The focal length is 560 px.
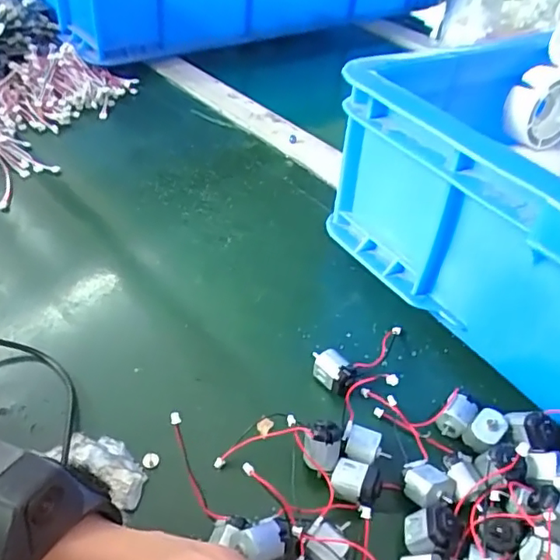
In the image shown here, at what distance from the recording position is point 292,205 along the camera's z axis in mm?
453

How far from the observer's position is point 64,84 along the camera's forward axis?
1.829 feet

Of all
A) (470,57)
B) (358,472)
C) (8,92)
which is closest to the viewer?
(358,472)

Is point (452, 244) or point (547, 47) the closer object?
point (452, 244)

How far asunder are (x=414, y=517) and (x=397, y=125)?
7.85 inches

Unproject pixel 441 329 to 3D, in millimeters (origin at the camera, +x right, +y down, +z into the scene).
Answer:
(102, 31, 351)

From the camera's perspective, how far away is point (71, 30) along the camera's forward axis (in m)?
0.611

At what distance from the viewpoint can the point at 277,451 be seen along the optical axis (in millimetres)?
298

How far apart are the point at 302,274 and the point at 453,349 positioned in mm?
116

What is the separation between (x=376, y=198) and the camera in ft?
1.165

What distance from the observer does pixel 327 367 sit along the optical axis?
32.4 cm

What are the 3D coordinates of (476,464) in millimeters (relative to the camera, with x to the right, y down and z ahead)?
(102, 96, 290)

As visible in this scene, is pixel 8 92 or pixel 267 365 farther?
pixel 8 92

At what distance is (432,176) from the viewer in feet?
0.980

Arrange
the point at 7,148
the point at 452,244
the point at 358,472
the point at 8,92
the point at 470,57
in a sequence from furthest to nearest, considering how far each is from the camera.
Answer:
the point at 8,92, the point at 7,148, the point at 470,57, the point at 452,244, the point at 358,472

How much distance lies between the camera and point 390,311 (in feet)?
1.196

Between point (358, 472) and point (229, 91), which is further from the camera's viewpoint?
point (229, 91)

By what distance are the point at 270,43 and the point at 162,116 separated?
205 millimetres

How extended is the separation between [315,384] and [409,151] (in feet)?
0.475

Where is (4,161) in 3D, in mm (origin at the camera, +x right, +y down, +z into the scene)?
(-234, -101, 473)

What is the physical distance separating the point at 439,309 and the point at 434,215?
0.192 ft

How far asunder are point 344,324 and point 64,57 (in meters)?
0.433

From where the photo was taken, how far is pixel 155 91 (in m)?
0.583
